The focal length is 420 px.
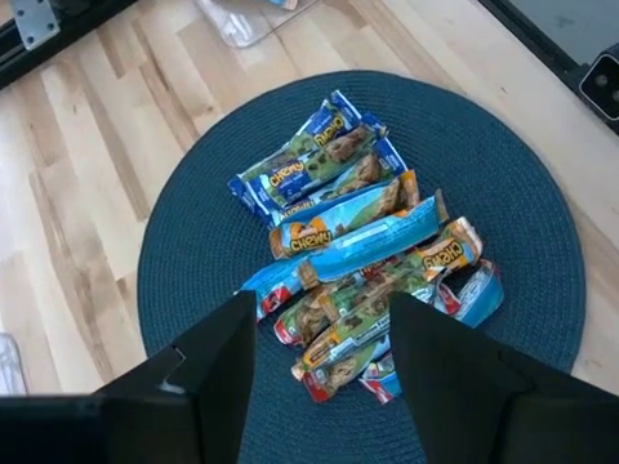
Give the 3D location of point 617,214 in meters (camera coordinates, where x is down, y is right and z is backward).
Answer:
(-0.014, 0.244, -0.344)

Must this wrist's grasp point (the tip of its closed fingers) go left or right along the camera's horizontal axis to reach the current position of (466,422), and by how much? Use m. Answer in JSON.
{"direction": "right", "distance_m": 0.023}

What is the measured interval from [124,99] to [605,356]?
1.712 ft

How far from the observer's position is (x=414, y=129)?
39.4cm

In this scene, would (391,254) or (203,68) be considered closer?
(391,254)

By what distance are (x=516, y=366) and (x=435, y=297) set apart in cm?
24.7

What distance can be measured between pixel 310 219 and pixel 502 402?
28.8 cm

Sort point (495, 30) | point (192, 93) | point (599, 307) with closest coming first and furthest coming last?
point (599, 307)
point (495, 30)
point (192, 93)

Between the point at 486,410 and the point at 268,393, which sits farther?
the point at 268,393

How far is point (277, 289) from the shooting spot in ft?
1.144

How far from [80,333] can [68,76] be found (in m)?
0.322

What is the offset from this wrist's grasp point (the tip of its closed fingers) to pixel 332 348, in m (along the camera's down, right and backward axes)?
(0.064, 0.012, -0.191)

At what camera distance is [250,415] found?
0.342 metres

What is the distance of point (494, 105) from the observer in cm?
39.0

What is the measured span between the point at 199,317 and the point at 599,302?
325 mm

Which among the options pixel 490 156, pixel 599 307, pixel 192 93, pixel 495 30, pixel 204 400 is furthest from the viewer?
pixel 192 93

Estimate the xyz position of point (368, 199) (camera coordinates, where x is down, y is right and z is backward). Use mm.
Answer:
(-27, 48, -349)

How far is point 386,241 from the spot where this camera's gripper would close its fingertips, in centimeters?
22.7

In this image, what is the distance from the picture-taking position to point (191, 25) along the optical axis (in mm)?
488

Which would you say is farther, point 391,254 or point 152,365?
point 391,254

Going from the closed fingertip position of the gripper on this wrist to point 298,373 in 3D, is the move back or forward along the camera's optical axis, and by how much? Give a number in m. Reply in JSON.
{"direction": "forward", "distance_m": 0.193}

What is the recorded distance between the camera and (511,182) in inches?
14.26

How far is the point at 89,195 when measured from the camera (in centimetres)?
44.3

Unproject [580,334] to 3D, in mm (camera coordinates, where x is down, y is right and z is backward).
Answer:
(76, 201, -320)

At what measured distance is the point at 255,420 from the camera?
34.0cm

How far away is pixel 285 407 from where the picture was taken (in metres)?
0.339

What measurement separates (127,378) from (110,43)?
559 mm
